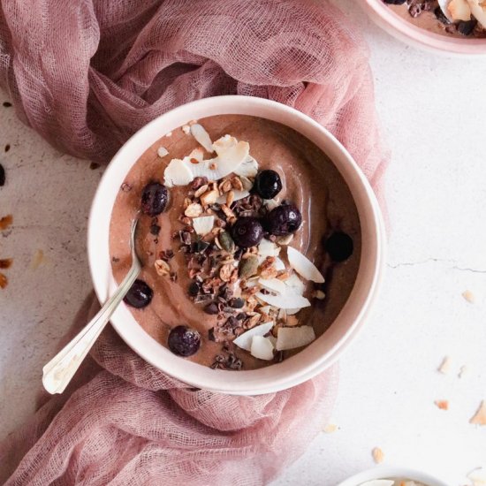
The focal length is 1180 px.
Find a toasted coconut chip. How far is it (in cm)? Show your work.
Location: (284, 300)
Endpoints: (256, 296), (309, 302)
Span in the image = √((309 − 256)² + (302 − 296)²) = 53 px
Real span ≈ 2.4 cm
Depth = focal length × real span ÷ span in the image = 1180 × 2.4 ÷ 53 = 53.4 cm
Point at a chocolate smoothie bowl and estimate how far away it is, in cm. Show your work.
Location: (237, 245)
Endpoints: (181, 107), (295, 383)
Span in the image = √((295 − 181)² + (383 − 107)²) = 299 px
Real span ≈ 13.5 cm
Depth = focal length × real span ÷ span in the image = 1180 × 13.5 ÷ 299 = 53.3 cm
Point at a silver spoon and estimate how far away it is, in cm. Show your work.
Location: (88, 332)
Endpoints: (49, 392), (138, 216)
Span in the image = √((138 − 49)² + (392 − 216)²) = 197 px
Real span ≈ 8.6 cm
Depth = focal length × real span ÷ span in the image = 1180 × 8.6 ÷ 197 = 51.5 cm
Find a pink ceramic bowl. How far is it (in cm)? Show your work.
Location: (310, 353)
Endpoints: (132, 136), (337, 356)
Span in the image = √((337 − 132)² + (356 − 136)²) = 301 px
Real span ≈ 13.5 cm
Depth = focal length × real span ÷ span in the image = 1180 × 13.5 ÷ 301 = 52.9 cm
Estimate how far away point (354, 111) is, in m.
0.579
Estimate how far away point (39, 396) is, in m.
0.612
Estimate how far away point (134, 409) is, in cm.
58.2
